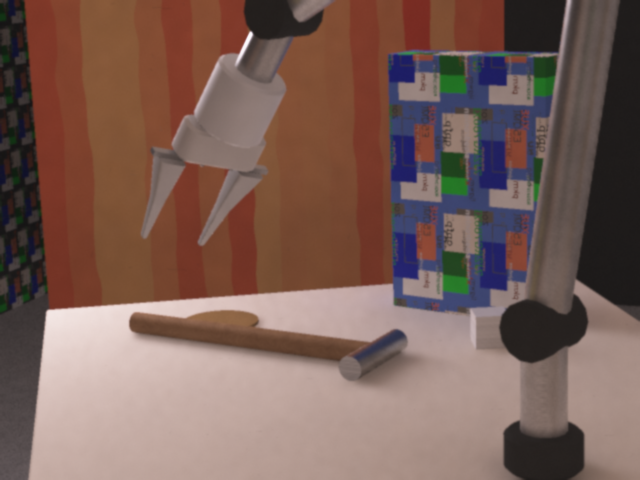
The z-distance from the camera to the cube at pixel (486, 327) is 148 cm.
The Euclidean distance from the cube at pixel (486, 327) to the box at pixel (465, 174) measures 20 cm.
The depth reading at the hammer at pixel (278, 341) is 148 cm.
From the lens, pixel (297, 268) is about 207 cm away.
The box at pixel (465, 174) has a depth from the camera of 158 cm.
